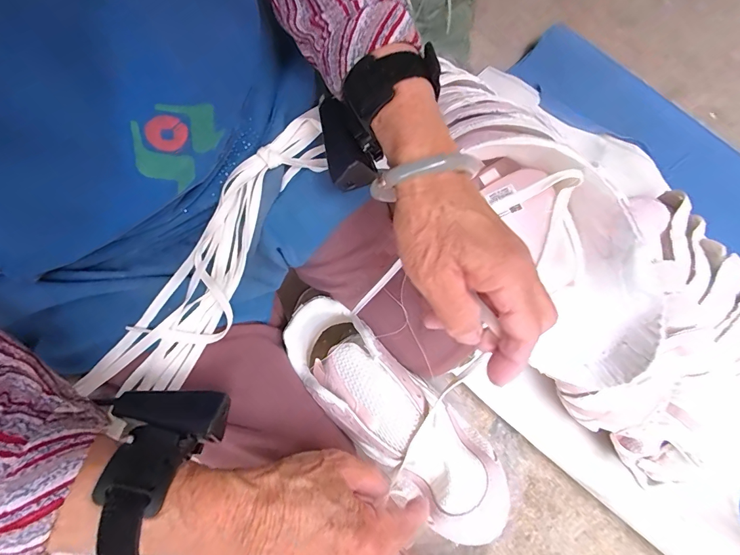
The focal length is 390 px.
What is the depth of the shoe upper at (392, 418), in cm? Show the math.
Opposite edges: (290, 318), (503, 530)
True size ≈ 26.1 cm
Apparent size = sqrt((503 - 290)^2 + (530 - 318)^2) = 301 px
Distance = focal length * true size / apparent size = 390 * 26.1 / 301 = 33.8 cm
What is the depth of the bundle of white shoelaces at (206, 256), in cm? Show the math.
Opposite edges: (319, 119), (118, 393)
True size ≈ 28.7 cm
Apparent size = sqrt((319 - 118)^2 + (393 - 119)^2) = 340 px
Distance = focal length * true size / apparent size = 390 * 28.7 / 340 = 32.9 cm
